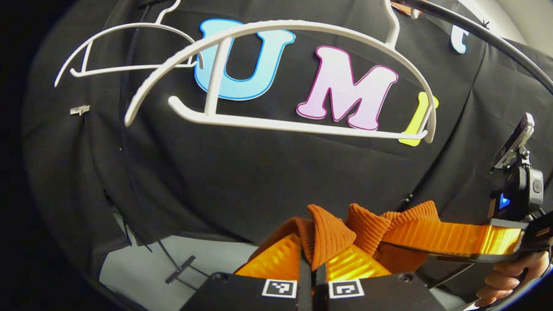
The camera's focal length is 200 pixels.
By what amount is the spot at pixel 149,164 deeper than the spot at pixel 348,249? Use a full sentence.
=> The difference in camera distance, the spot at pixel 149,164 minus the spot at pixel 348,249, is 70.6 centimeters.
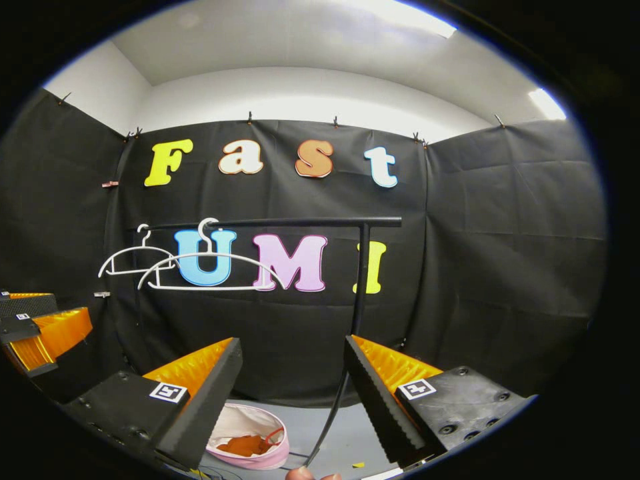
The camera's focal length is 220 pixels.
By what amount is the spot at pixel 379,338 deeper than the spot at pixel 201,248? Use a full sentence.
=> The difference in camera distance, the spot at pixel 379,338 minus the spot at pixel 201,248, is 16.1 centimeters.
